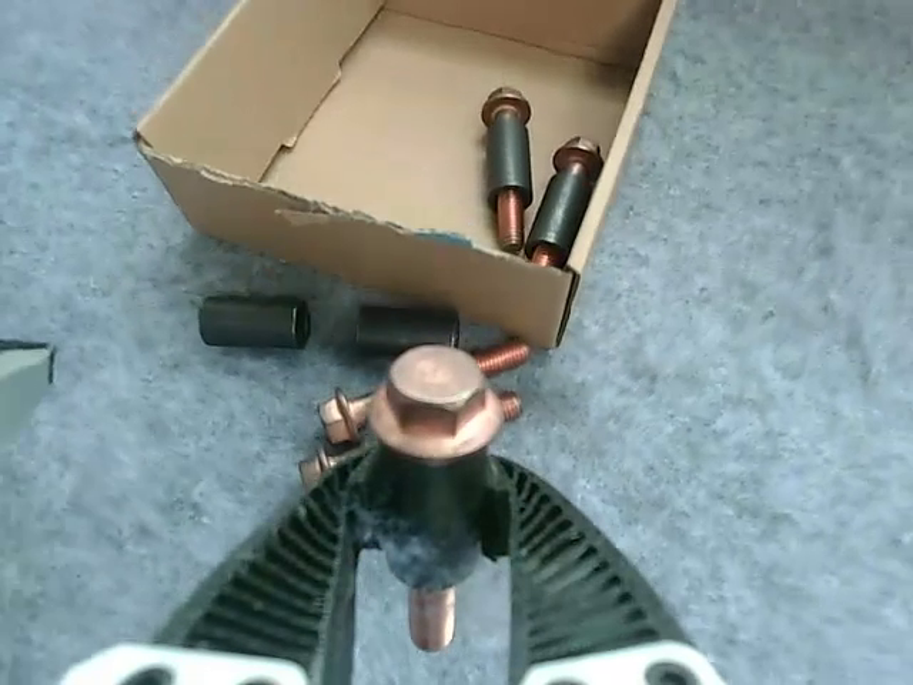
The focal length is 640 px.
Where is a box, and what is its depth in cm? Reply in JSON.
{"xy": [315, 139], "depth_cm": 28.0}
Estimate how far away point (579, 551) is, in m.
0.10
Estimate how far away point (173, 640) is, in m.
0.08
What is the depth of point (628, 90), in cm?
29.4
